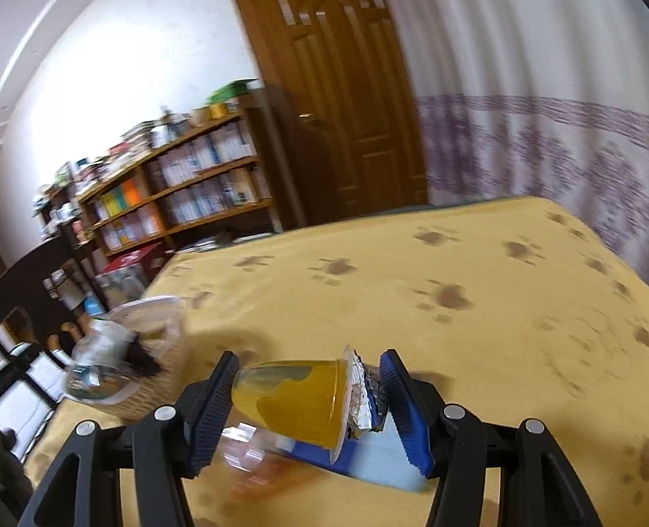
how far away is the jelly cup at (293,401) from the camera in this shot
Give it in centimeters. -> 8.9
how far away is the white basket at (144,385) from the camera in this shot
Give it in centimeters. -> 20.7
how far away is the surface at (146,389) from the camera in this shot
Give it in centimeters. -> 21.0
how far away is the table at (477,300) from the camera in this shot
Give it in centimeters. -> 28.9
